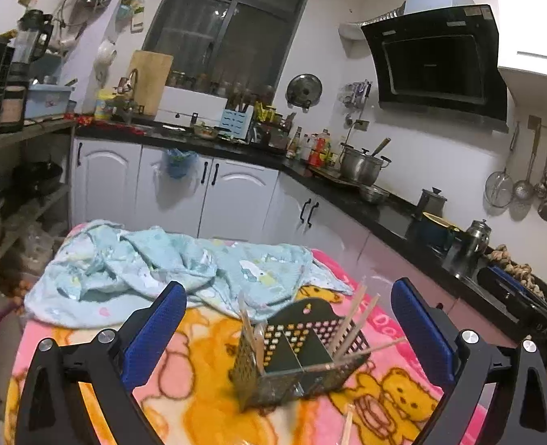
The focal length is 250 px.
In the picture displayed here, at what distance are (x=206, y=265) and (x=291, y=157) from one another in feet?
4.978

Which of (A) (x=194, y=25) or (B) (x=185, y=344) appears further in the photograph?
(A) (x=194, y=25)

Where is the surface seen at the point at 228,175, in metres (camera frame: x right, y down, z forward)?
(-0.263, -0.270, 1.418)

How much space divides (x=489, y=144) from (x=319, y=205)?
2.976 feet

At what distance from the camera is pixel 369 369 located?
0.405 meters

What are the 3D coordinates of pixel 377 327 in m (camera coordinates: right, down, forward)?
(0.249, 0.257, 0.533)

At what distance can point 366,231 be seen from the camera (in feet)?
2.742

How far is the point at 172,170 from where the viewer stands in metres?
1.243

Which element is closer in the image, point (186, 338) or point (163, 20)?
point (186, 338)

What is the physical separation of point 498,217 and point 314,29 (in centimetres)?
197.7

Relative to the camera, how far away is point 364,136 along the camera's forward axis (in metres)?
1.657

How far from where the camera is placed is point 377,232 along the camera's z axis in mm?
769

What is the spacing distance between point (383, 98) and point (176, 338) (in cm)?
165.5

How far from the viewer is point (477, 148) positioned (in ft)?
2.874

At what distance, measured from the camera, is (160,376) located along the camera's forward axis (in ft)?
0.960

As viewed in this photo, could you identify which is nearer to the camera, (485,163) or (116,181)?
(485,163)

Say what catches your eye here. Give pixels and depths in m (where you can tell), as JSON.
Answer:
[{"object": "dark perforated utensil basket", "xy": [299, 358]}, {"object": "crumpled light blue cloth", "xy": [163, 265], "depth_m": 0.468}]

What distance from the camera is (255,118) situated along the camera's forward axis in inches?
71.82
